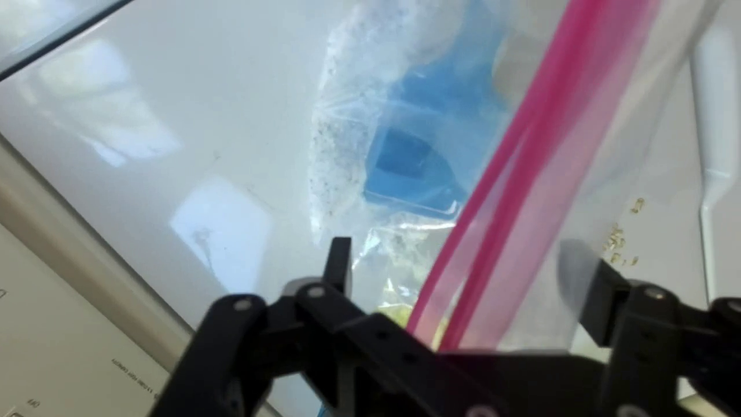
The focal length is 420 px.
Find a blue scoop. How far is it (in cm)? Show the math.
Pixel: (436, 141)
Edges: (391, 89), (498, 124)
Apparent span = √((498 - 391)² + (124 - 89)²) = 113 px
Real span ≈ 8.1 cm
Depth = focal length · real span / apparent span = 420 · 8.1 / 113 = 30.1 cm
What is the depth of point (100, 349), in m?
0.32
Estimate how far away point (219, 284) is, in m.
0.35
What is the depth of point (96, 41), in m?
0.26
